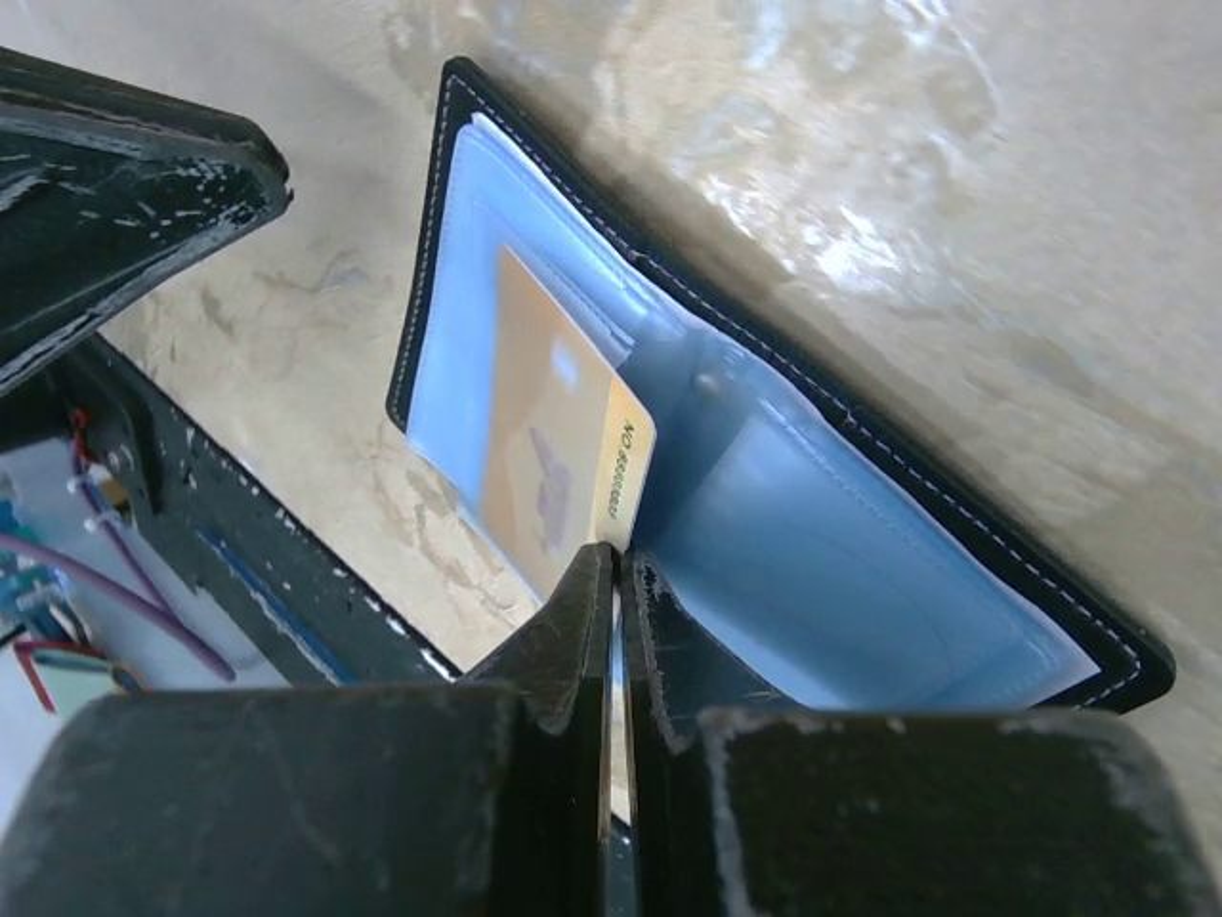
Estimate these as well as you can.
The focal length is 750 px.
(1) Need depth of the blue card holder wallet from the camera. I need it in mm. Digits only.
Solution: 124
